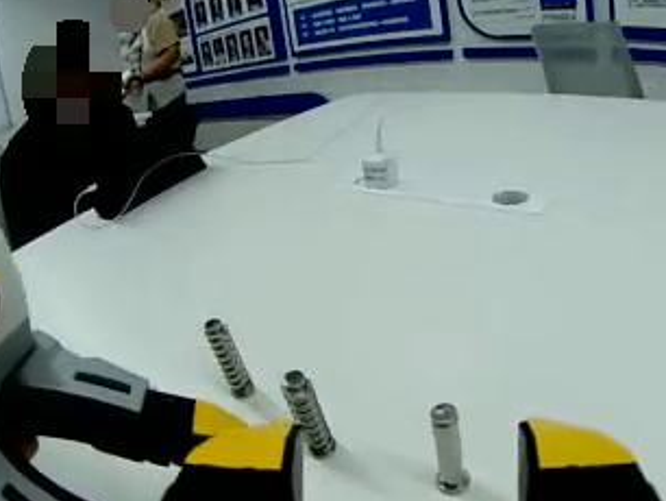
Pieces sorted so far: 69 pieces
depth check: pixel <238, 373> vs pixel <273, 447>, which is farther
pixel <238, 373>
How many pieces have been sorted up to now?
69 pieces
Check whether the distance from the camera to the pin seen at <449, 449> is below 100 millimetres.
no
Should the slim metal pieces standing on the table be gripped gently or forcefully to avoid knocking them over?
Gently
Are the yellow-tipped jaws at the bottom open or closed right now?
Open
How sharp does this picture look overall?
Somewhat soft and blurry
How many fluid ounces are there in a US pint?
There are 16 US fluid ounces in a US pint.
